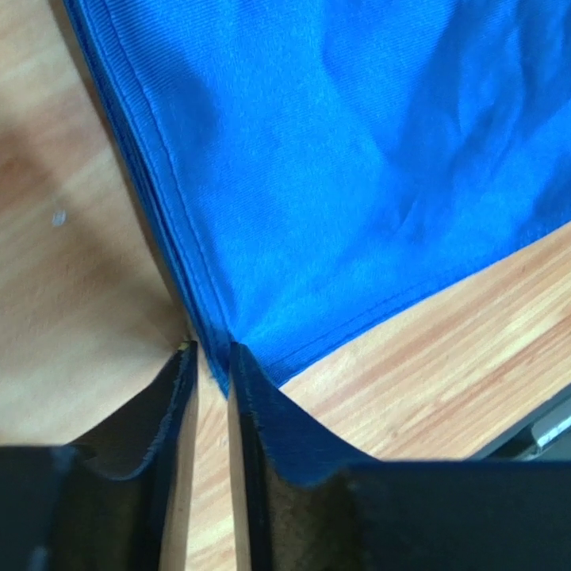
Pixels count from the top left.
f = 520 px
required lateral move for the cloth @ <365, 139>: Right.
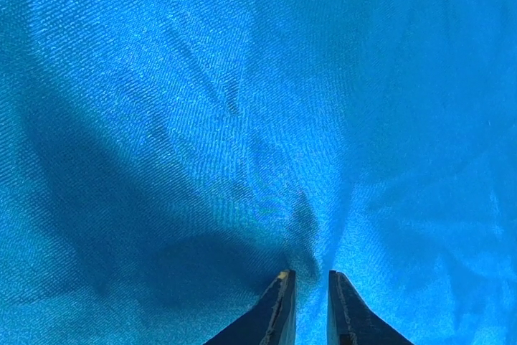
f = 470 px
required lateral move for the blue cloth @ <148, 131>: Left.
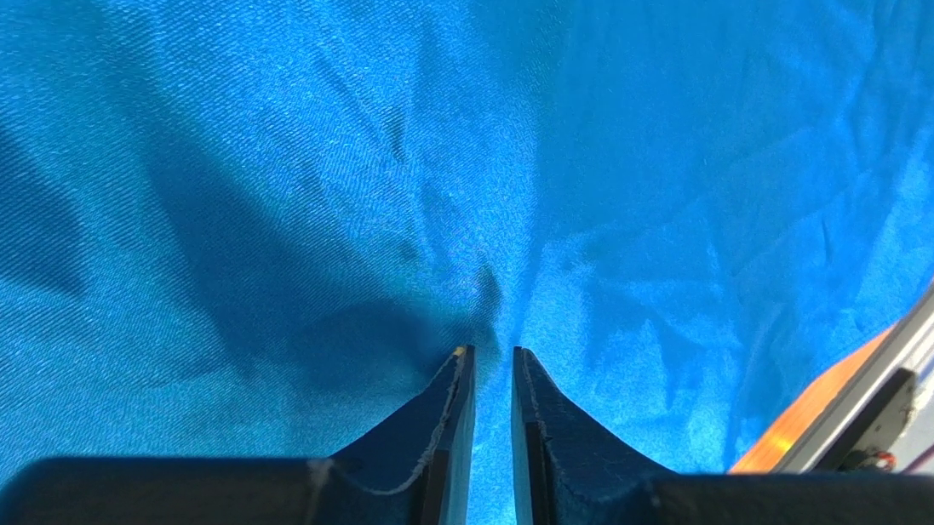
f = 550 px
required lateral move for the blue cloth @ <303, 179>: Left.
